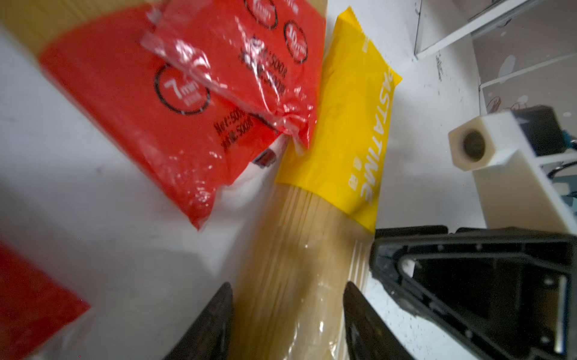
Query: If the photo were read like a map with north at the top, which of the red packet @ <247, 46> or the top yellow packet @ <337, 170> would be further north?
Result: the red packet
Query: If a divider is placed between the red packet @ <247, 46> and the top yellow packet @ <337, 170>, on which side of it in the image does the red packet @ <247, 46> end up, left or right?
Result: left
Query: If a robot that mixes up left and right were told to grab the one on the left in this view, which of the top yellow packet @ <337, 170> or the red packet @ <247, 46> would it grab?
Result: the top yellow packet
